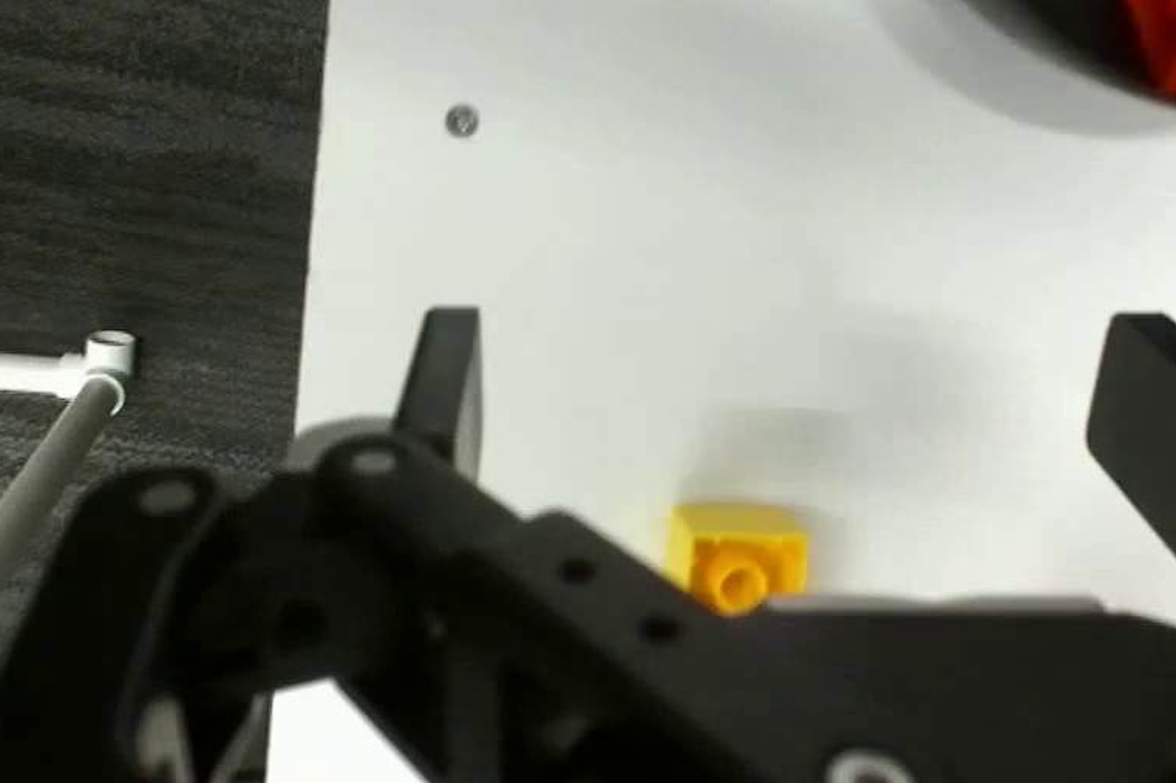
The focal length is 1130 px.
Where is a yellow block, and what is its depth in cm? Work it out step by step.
Pixel: (740, 553)
Opposite edges: (666, 559), (808, 559)
Apparent span = 808 − 666 = 142 px
Actual span ≈ 3.6 cm
Distance = focal length × actual span / apparent span = 1130 × 3.6 / 142 = 28.6 cm
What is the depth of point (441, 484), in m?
0.111
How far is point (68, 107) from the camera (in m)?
0.999
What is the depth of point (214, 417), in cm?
107.5
